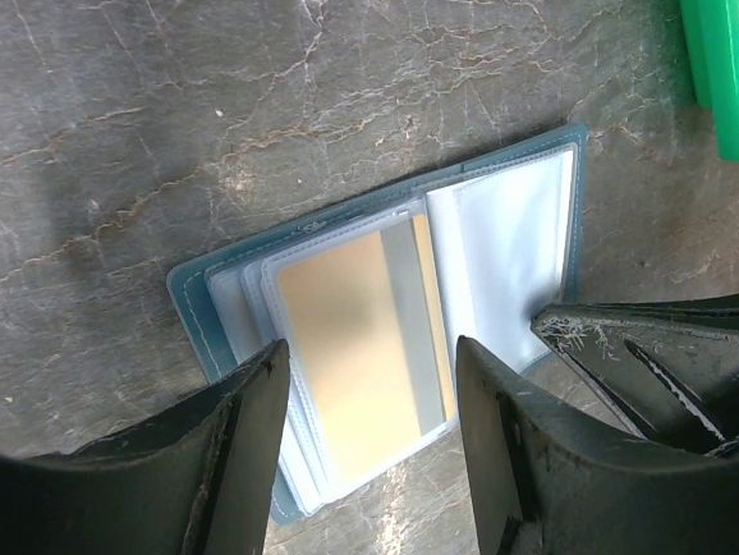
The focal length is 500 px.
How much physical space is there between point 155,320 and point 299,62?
0.083 metres

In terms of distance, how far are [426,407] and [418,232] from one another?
70 millimetres

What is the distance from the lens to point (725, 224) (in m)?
0.283

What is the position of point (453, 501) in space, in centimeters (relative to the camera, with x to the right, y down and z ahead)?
(3.9, 10.6, 23.2)

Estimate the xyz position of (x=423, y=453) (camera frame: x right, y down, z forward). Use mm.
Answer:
(23, 75, 212)

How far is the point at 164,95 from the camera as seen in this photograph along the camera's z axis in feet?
0.418

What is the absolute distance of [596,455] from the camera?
66 millimetres

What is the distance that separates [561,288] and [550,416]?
0.473 ft

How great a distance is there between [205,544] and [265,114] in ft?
0.354

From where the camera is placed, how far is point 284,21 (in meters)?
0.136

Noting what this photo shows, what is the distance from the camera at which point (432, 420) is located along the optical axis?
7.76 inches

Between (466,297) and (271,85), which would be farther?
(466,297)

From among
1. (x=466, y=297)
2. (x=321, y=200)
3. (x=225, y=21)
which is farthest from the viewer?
(x=466, y=297)

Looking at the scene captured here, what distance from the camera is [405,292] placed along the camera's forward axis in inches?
6.82

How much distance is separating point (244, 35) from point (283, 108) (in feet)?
0.067

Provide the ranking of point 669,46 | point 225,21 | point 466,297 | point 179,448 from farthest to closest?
point 669,46
point 466,297
point 225,21
point 179,448

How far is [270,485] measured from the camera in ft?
0.402

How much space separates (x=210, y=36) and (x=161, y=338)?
3.25 inches

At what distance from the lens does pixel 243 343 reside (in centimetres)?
15.7

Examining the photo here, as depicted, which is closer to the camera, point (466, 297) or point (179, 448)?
point (179, 448)

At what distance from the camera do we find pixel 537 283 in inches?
8.19

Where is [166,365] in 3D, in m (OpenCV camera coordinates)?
(-0.059, 0.026, 0.147)

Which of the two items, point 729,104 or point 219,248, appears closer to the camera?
point 219,248
